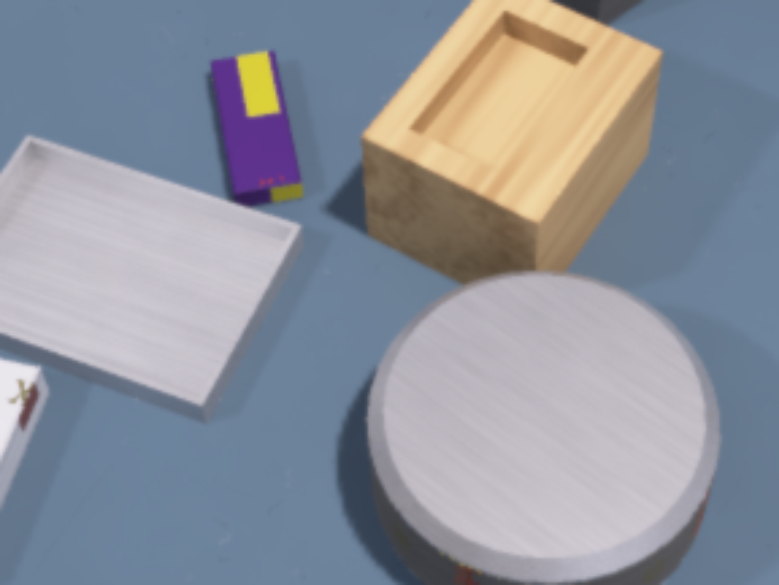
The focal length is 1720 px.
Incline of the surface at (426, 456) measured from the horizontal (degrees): 0
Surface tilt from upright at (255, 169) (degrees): 90
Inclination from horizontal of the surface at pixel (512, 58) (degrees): 1
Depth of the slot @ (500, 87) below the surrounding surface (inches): 0.4
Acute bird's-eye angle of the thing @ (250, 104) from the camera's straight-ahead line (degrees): 9
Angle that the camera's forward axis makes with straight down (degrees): 33
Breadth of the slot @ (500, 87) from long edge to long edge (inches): 1.1
